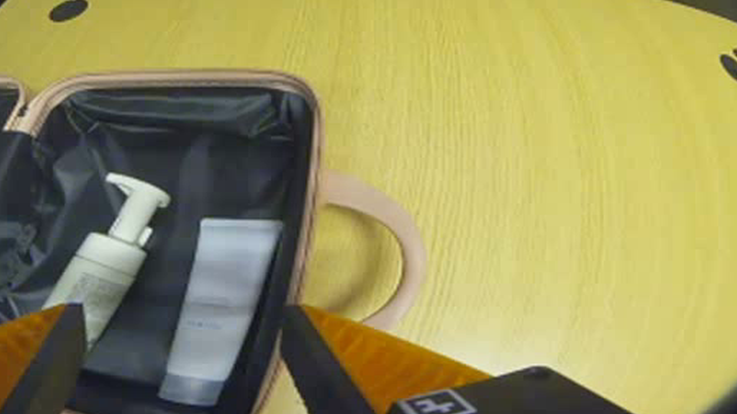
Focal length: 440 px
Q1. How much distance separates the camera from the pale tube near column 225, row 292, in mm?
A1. About 263 mm from the camera.

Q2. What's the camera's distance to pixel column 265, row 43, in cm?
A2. 38.2 cm or so.

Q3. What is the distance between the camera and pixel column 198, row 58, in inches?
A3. That's 14.6 in.

